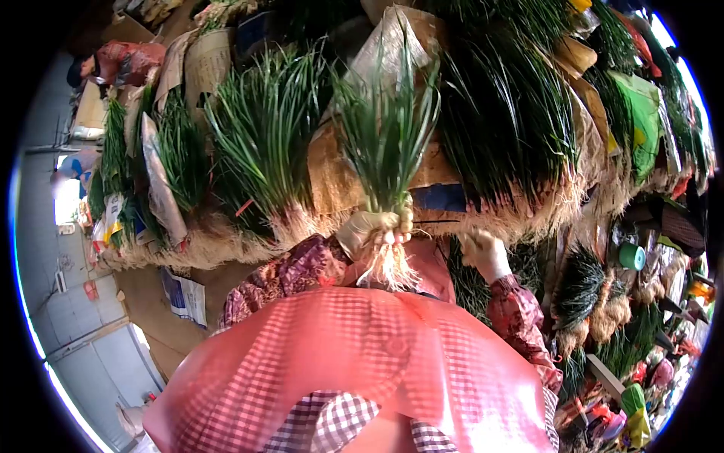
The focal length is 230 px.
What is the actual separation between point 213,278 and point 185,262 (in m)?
0.802

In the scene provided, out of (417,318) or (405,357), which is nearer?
(405,357)

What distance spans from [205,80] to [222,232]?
1.881 feet

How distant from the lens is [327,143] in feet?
1.612

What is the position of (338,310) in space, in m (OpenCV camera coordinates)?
(-0.033, 0.090, 0.231)

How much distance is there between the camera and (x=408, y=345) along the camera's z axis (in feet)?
0.630

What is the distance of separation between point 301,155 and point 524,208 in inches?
20.67

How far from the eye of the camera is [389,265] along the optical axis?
344mm

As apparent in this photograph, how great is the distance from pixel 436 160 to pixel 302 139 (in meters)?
0.308

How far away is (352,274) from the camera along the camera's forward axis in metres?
0.394

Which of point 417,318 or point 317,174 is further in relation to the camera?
point 317,174

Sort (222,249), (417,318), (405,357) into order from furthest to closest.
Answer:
(222,249)
(417,318)
(405,357)

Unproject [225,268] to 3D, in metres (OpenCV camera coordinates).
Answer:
(-1.088, 0.324, 1.476)

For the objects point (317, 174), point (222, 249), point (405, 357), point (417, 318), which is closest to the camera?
point (405, 357)

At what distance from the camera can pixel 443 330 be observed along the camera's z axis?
22.2cm

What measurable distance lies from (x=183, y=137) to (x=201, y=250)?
1.463ft

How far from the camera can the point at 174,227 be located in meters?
0.669

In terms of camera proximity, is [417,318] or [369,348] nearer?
[369,348]

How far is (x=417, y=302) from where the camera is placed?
26.8 cm

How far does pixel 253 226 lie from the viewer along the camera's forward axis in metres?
0.649

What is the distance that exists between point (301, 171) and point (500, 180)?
459mm

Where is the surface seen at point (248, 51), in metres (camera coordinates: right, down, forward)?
(-0.393, -0.564, 0.512)

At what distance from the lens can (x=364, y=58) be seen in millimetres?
434
